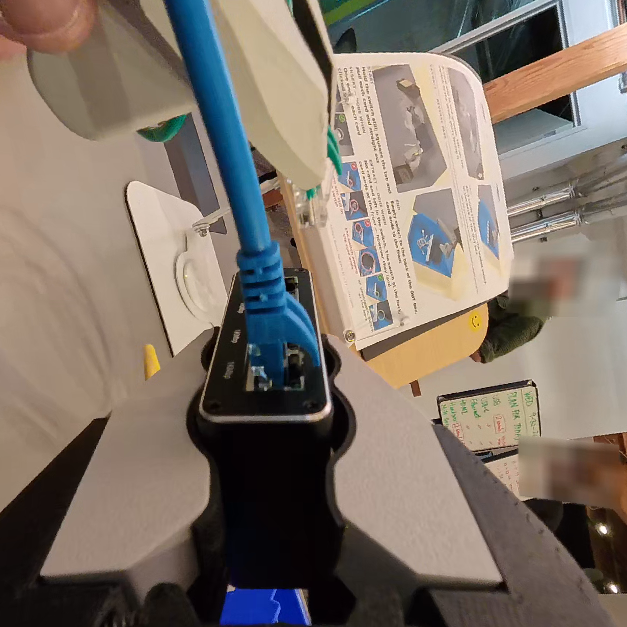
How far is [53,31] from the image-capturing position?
83 mm

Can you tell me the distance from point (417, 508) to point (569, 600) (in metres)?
0.024

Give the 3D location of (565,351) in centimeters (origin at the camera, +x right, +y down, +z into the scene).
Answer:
(252.0, 45.1, 444.5)

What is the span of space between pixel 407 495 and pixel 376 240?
40.2cm

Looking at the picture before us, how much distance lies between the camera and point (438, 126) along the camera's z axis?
518mm

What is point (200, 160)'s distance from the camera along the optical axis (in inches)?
24.96

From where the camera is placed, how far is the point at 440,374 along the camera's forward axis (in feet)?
15.297

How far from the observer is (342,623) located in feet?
0.309

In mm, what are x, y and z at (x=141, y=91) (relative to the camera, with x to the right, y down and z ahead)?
(-39, -48, 98)

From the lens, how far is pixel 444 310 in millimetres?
500

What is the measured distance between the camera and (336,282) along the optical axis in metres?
0.405

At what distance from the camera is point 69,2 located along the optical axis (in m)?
0.082

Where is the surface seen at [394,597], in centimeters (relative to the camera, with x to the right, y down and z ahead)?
(1.2, 4.1, 5.5)

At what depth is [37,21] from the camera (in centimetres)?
8.1
